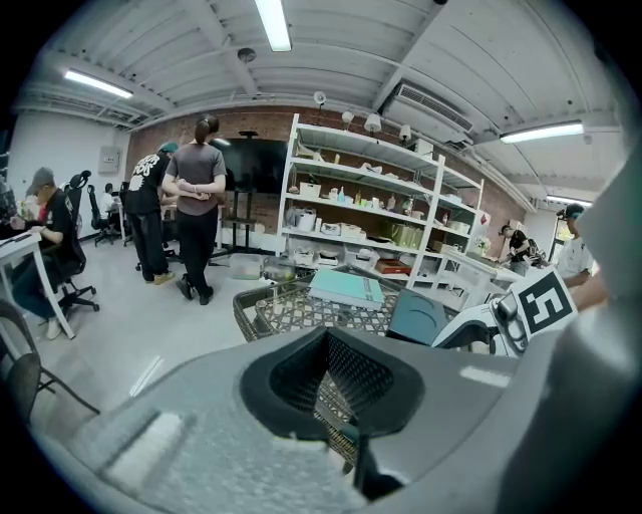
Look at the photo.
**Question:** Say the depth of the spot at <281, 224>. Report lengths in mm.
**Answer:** 1780

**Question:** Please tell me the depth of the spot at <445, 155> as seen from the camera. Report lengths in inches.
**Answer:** 83.5

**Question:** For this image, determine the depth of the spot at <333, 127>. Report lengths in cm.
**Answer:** 199.7

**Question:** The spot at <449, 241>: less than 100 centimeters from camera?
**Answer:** no

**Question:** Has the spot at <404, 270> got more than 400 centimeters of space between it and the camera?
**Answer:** no

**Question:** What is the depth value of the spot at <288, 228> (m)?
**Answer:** 1.800

